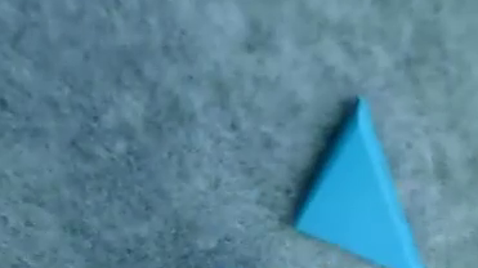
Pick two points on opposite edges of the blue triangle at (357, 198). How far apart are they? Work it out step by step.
True span ~ 2.5 cm
Edge pixels: (293, 221), (394, 186)
Apparent span = sqrt((394 - 293)**2 + (221 - 186)**2) = 107 px
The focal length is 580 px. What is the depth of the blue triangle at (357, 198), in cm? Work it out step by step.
Depth = focal length * true span / apparent span = 580 * 2.5 / 107 = 13.6 cm
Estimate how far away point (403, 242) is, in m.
0.139
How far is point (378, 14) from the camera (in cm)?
11.2
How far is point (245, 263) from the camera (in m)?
0.150
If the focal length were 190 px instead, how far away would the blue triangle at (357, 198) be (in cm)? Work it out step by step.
Depth = focal length * true span / apparent span = 190 * 2.5 / 107 = 4.4 cm
